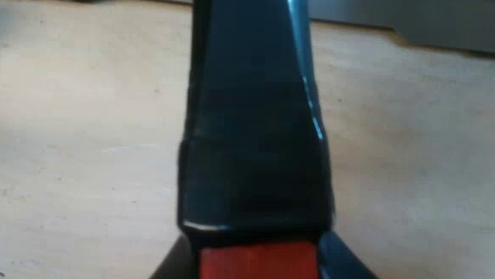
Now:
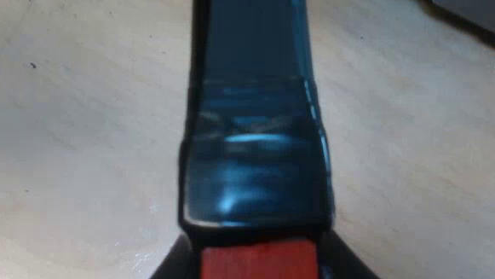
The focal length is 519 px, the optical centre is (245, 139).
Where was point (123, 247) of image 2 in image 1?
out of view
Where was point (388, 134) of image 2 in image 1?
[407, 201]
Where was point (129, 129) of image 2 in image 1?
out of view
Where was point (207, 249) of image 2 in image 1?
moved
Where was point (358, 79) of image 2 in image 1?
[354, 150]
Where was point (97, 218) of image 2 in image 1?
out of view
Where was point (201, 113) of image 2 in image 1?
moved
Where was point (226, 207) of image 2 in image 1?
moved
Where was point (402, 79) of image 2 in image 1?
[400, 132]
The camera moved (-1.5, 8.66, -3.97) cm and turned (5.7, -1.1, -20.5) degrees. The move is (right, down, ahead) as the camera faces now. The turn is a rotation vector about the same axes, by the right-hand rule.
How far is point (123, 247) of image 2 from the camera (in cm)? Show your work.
In image 1: out of view, so can't triangulate
Depth by eye ~ 27.0 cm
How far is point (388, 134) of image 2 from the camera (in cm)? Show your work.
In image 1: (407, 201)
Lens distortion: small
With the camera's turn undone = (407, 201) rotated by (-5.7, 1.1, 20.5) degrees = (379, 310)
Parallax in y = 310 - 134 = 176 px
Pixels from centre = 310 - 139 = 171 px
Depth = (focal length * move down - pixels from centre * move ahead) / parallax = (519 * 8.66 - 171 * (-3.97)) / 176 = (4494.54 - (-678.87)) / 176 = 5173.41 / 176 = 29.4 cm
